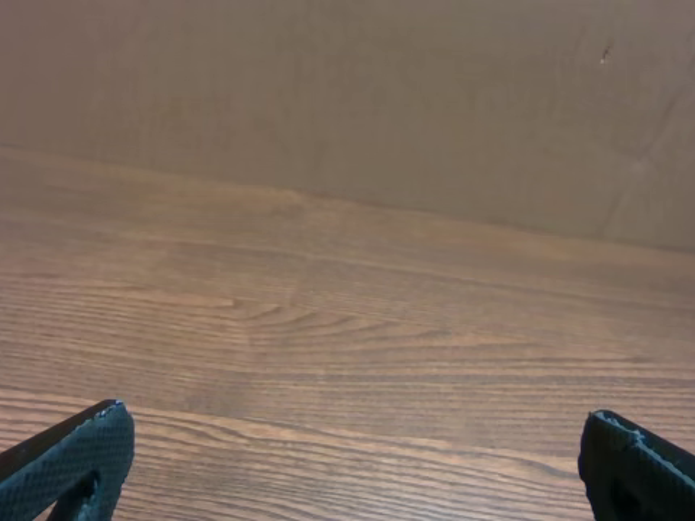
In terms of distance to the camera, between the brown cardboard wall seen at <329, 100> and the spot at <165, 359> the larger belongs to the brown cardboard wall seen at <329, 100>.
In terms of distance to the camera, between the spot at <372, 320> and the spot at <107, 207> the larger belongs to the spot at <107, 207>.
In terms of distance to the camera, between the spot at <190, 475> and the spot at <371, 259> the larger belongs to the spot at <371, 259>.
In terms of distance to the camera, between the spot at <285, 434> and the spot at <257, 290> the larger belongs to the spot at <257, 290>.
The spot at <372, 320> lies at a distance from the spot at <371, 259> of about 104 millimeters.
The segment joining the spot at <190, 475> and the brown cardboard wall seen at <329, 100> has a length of 425 millimeters.
